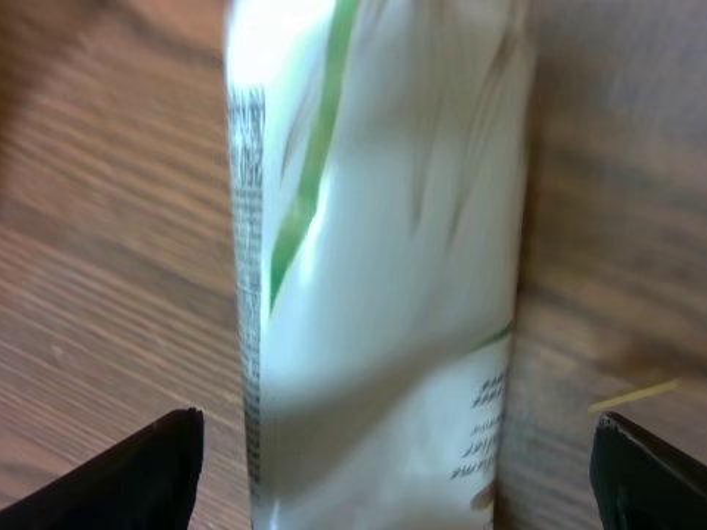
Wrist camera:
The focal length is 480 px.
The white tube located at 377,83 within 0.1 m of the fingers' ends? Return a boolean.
true
